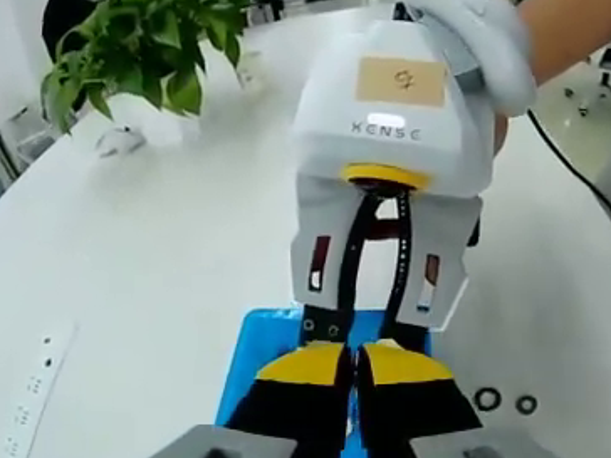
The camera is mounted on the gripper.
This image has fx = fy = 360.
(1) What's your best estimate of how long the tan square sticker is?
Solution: about 2.5 centimetres
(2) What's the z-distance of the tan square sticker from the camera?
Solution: about 10.1 centimetres
